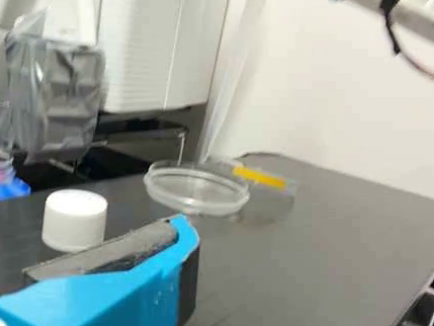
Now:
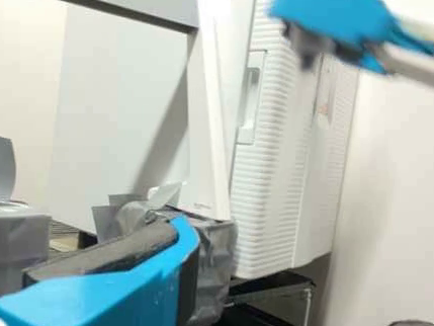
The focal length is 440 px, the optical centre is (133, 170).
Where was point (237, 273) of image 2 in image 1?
[105, 106]
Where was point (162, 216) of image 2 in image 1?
[21, 41]
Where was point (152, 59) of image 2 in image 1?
out of view
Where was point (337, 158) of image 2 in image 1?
[217, 2]
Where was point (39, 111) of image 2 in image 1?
out of view
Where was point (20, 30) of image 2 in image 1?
out of view
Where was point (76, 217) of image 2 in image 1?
out of view
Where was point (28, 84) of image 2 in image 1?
out of view
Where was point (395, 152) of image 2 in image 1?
out of view
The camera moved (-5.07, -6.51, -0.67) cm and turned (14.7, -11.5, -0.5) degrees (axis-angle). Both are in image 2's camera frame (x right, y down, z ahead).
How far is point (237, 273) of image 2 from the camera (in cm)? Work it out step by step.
Same point in image 1: (105, 106)
Lens distortion: small
Without the rotation = (105, 106) rotated by (-14.7, 11.5, 0.5) degrees = (194, 220)
Shift in y = 220 − 273 = -53 px
Pixels from centre = 220 − 170 = 50 px
Depth = (focal length × move down − pixels from centre × move ahead) / shift = (440 × (-6.51) − 50 × (-0.67)) / (-53) = (-2864.4 − (-33.5)) / (-53) = -2830.9 / (-53) = 53.4 cm
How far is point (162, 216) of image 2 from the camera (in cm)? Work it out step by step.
Same point in image 1: (21, 41)
Lens distortion: small
Without the rotation = (21, 41) rotated by (-14.7, 11.5, 0.5) degrees = (115, 159)
Shift in y = 159 − 216 = -57 px
Pixels from centre = 159 − 170 = -11 px
Depth = (focal length × move down − pixels from centre × move ahead) / shift = (440 × (-6.51) − (-11) × (-0.67)) / (-57) = (-2864.4 − 7.37) / (-57) = -2871.77 / (-57) = 50.4 cm
